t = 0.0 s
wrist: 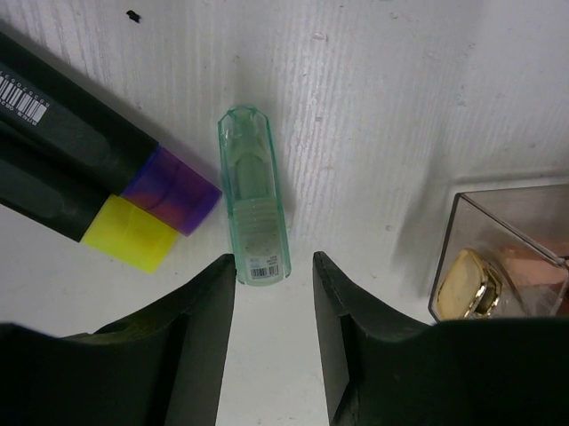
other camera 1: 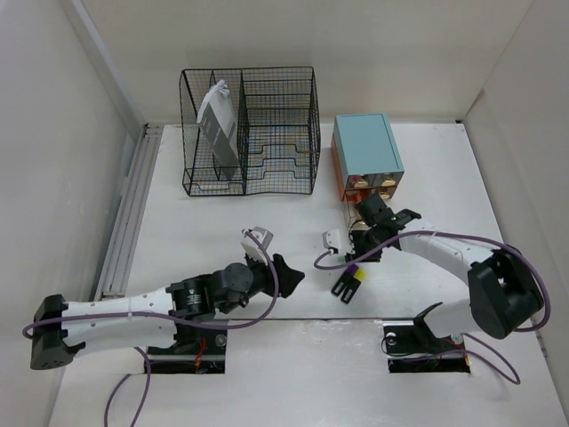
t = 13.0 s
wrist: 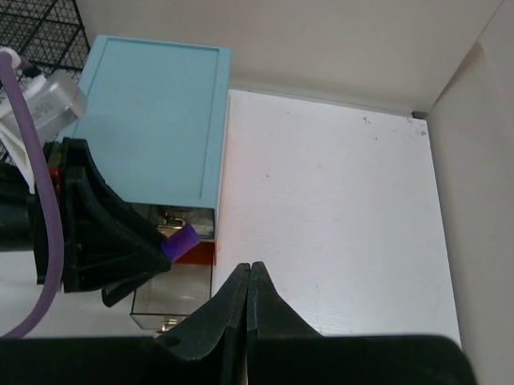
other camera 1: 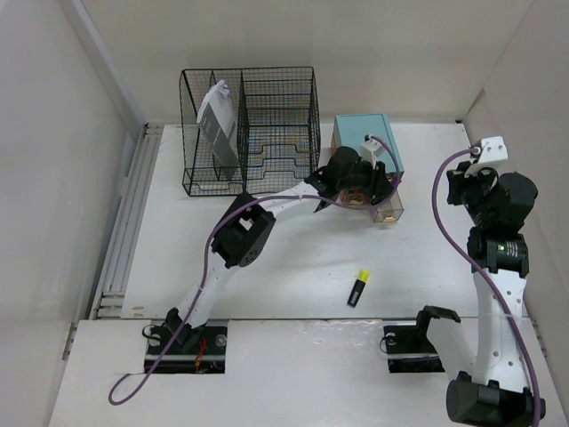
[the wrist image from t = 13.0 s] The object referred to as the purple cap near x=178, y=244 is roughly 3 cm long.
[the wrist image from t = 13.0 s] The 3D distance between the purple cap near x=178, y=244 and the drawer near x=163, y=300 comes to 14 cm.
